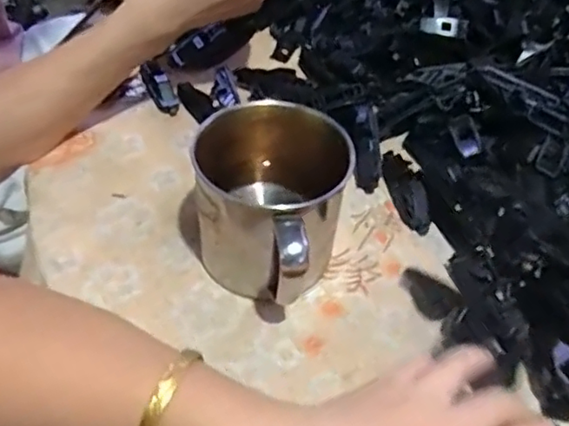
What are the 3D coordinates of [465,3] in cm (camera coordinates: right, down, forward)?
(16.4, -19.1, 54.0)

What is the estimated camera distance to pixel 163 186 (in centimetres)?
44.7

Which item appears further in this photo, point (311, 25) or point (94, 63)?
point (311, 25)

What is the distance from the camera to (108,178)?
0.447m

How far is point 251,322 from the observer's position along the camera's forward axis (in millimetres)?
373

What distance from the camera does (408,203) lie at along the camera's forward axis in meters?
0.448

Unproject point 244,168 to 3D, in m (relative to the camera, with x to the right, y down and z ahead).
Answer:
(-0.028, -0.031, 0.411)

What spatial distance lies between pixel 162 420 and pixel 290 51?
16.50 inches

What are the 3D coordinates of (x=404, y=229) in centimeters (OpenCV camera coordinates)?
(8.6, 1.2, 43.5)

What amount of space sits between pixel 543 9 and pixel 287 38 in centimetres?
24.0

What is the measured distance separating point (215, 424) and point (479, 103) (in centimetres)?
34.2

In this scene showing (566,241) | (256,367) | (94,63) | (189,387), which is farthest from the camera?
(94,63)

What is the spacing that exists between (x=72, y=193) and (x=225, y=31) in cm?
25.5

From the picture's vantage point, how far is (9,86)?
1.427ft

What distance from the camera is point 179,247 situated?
1.335 feet

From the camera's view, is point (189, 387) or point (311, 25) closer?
point (189, 387)

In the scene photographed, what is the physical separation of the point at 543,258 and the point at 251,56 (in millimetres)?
348

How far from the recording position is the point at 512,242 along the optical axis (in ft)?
1.338

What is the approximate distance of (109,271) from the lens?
38.2 cm

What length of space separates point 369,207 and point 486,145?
0.108 metres

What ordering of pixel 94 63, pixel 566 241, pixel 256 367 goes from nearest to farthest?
pixel 256 367 → pixel 566 241 → pixel 94 63

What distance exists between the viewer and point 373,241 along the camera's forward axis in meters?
0.427

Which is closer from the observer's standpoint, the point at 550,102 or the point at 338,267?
the point at 338,267
